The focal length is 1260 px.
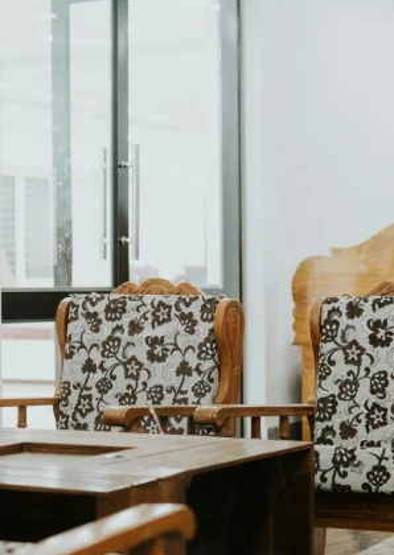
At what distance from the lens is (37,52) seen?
583cm

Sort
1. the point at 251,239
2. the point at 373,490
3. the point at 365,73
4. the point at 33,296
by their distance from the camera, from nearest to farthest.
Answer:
the point at 373,490, the point at 33,296, the point at 251,239, the point at 365,73

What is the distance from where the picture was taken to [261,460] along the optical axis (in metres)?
3.63

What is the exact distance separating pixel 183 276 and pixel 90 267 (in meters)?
1.33

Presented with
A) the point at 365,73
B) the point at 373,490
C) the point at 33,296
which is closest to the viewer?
the point at 373,490

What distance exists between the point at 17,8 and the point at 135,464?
3.30m

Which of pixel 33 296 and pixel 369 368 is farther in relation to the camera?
pixel 33 296

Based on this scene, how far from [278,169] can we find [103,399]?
10.9ft

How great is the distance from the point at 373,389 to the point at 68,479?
5.74 ft

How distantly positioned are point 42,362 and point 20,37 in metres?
1.70

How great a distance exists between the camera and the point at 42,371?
21.8 feet

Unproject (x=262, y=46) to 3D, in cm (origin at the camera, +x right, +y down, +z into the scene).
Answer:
(37, -131, 726)

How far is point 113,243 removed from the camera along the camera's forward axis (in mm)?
6184

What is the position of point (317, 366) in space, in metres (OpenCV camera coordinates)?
(0.43, 0.31, 4.43)

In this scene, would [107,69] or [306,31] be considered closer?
[107,69]

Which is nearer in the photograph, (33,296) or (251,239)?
(33,296)

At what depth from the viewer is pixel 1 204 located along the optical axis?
561 centimetres

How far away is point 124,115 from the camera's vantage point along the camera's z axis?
6306 mm

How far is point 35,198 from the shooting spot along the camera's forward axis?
583cm

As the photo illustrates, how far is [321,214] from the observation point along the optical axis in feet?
26.5

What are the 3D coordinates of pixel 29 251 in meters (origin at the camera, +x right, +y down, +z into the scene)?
(-0.77, -0.12, 5.82)

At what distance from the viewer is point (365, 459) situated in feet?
12.8

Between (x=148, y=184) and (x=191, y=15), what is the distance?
1012 millimetres
